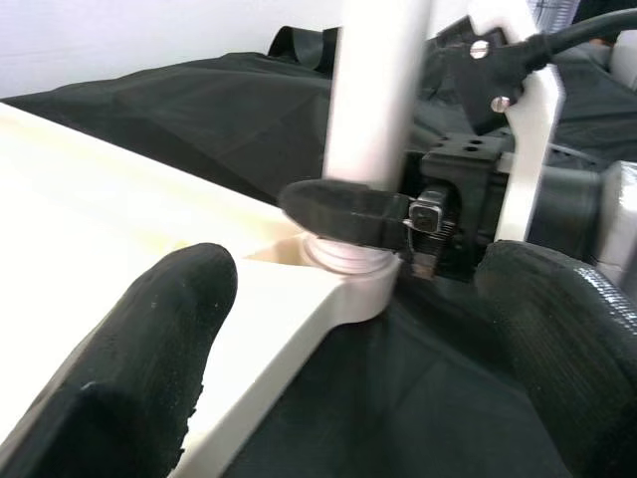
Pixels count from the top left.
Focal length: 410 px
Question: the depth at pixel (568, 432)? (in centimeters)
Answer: Its depth is about 6.9 centimeters.

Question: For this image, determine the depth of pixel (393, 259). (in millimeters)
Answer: It's roughly 221 millimeters from the lens.

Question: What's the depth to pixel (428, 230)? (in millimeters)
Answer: 168 millimeters from the camera.

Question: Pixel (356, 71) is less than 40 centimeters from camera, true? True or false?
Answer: true

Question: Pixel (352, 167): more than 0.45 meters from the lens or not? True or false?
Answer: false

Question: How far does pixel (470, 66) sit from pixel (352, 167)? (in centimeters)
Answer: approx 6.8 centimeters

